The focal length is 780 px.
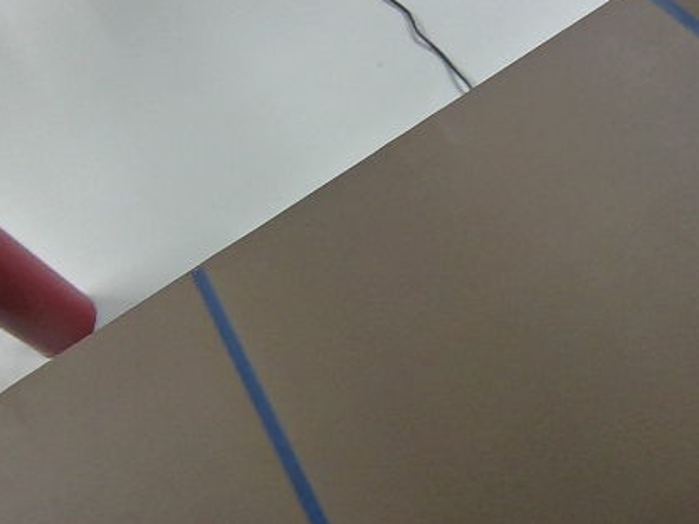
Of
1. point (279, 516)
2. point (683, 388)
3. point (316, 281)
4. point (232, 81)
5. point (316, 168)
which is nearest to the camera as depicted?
point (683, 388)

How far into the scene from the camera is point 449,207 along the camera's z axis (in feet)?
1.793

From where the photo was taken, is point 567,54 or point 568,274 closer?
point 568,274

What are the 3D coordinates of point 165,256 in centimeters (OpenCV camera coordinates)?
(-17.2, -0.5, 74.1)

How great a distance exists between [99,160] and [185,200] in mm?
129

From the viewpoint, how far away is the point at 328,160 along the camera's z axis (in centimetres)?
73.9

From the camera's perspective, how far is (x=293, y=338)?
53.2 cm

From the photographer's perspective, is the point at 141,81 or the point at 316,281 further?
the point at 141,81

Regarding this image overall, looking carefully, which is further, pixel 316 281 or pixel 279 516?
pixel 316 281

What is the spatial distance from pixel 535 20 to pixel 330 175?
0.250 meters

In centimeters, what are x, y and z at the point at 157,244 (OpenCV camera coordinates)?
(-18.2, -1.7, 75.1)

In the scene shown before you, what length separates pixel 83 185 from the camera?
0.820 metres

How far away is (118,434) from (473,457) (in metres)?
0.242

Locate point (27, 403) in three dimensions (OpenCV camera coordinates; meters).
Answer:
(-0.230, 0.102, 0.571)

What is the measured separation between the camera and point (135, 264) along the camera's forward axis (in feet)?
2.452

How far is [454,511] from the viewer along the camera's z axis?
444mm

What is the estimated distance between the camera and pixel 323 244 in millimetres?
564

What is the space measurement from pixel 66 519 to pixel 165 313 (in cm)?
15.2

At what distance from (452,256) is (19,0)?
77.7 cm

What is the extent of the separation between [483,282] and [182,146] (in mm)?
413

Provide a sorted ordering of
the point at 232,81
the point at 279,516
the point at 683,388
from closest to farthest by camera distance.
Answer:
the point at 683,388
the point at 279,516
the point at 232,81

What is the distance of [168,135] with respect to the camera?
81.9 cm

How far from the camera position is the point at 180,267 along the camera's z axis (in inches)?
28.68
